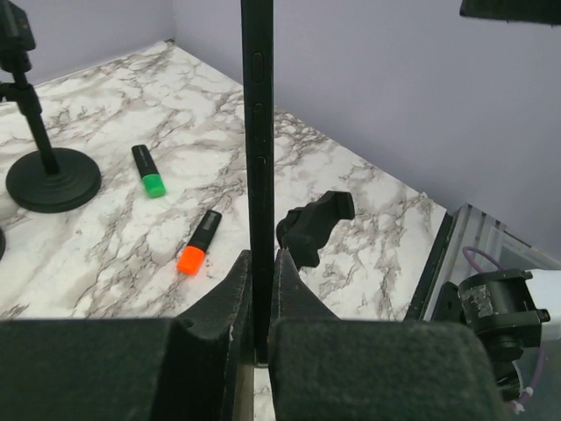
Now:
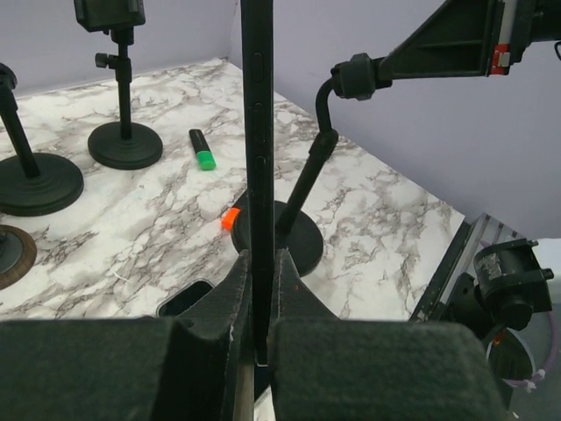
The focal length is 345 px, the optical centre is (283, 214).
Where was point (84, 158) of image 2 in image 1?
[4, 204]
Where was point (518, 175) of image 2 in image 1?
[502, 165]
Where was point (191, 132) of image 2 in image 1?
[134, 149]
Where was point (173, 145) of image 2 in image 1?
[113, 169]
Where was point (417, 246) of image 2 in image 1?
[397, 256]
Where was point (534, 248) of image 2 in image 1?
[527, 282]
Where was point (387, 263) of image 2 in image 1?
[366, 284]
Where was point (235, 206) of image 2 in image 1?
[191, 242]
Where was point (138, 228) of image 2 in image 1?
[78, 290]
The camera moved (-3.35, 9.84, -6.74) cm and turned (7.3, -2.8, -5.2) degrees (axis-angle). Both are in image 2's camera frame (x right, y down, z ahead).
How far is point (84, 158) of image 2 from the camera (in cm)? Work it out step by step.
In image 1: (4, 204)
Lens distortion: small
With the camera's turn undone = (4, 204) rotated by (-7.3, 2.8, 5.2) degrees = (31, 224)
Parallax in y = 224 - 158 = 66 px
Pixels from centre = 224 - 214 = 10 px
Depth = (focal length × move down - pixels from centre × move ahead) / parallax = (345 × 9.84 - 10 × (-6.74)) / 66 = (3394.8 - (-67.4)) / 66 = 3462.2 / 66 = 52.5 cm
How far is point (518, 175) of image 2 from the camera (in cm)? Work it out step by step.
In image 1: (502, 165)
Lens distortion: small
With the camera's turn undone = (502, 165) rotated by (-7.3, 2.8, 5.2) degrees = (527, 230)
Parallax in y = 230 - 175 = 55 px
Pixels from centre = 230 - 214 = 16 px
Depth = (focal length × move down - pixels from centre × move ahead) / parallax = (345 × 9.84 - 16 × (-6.74)) / 55 = (3394.8 - (-107.84)) / 55 = 3502.64 / 55 = 63.7 cm
